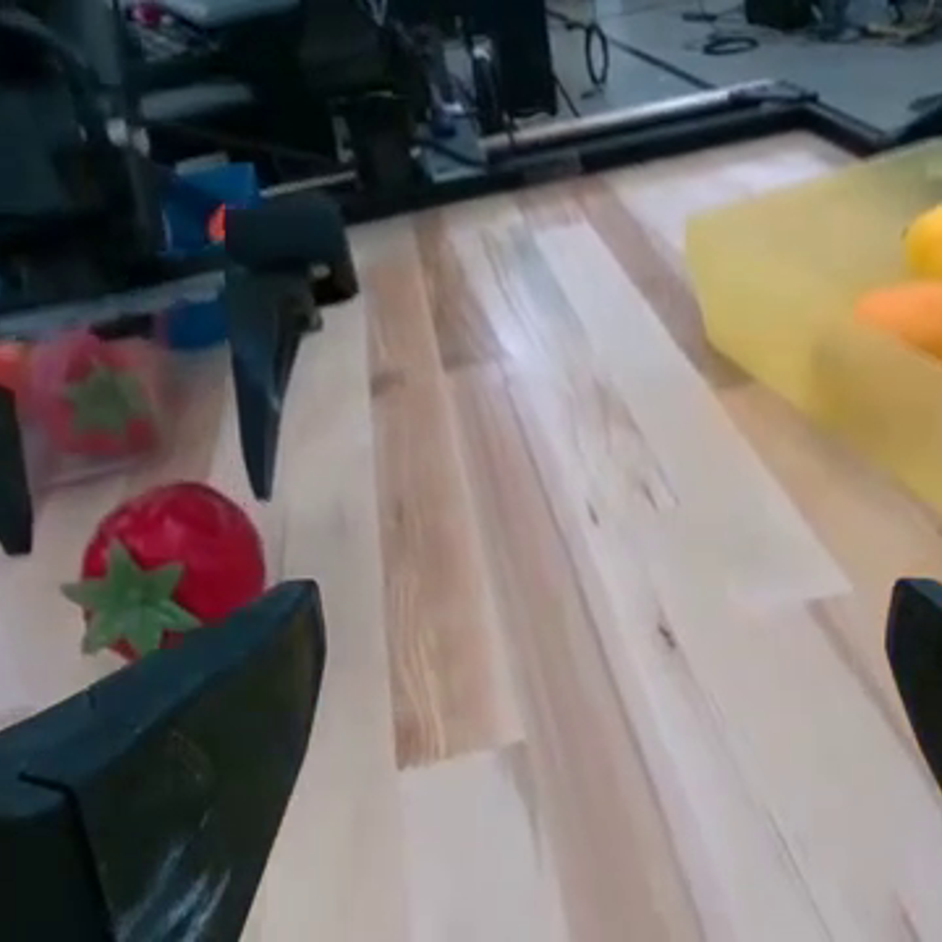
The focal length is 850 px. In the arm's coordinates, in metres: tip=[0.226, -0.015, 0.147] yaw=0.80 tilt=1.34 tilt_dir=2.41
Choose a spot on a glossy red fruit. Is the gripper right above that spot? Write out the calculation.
Glossy red fruit: at (171, 558)
Where the gripper would land: below the image
Offset right in the image ≈ -0.154 m
Offset up in the image ≈ 0.149 m
Image right, in the arm's axes = (cos(yaw), sin(yaw)) = (cos(0.80), sin(0.80)) = (0.697, 0.717)
Image up, in the arm's axes = (-sin(yaw), cos(yaw)) = (-0.717, 0.697)
Move = offset right × image right + offset up × image up = -0.154 × (0.697, 0.717) + 0.149 × (-0.717, 0.697) = (-0.214, -0.007) m
Goal = tip + move = (0.226, -0.015) + (-0.214, -0.007) = (0.012, -0.022) m
Distance to move = √((-0.214)² + (-0.007)²) = 0.214 m
Lined up (within 0.02 m)? 0.214 ≥ 0.02, so no
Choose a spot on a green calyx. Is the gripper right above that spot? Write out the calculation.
Green calyx: at (132, 605)
Where the gripper would land: below the image
Offset right in the image ≈ -0.168 m
Offset up in the image ≈ 0.138 m
Image right, in the arm's axes = (cos(yaw), sin(yaw)) = (cos(0.80), sin(0.80)) = (0.697, 0.717)
Image up, in the arm's axes = (-sin(yaw), cos(yaw)) = (-0.717, 0.697)
Move = offset right × image right + offset up × image up = -0.168 × (0.697, 0.717) + 0.138 × (-0.717, 0.697) = (-0.216, -0.024) m
Goal = tip + move = (0.226, -0.015) + (-0.216, -0.024) = (0.010, -0.039) m
Distance to move = √((-0.216)² + (-0.024)²) = 0.217 m
Lined up (within 0.02 m)? 0.217 ≥ 0.02, so no
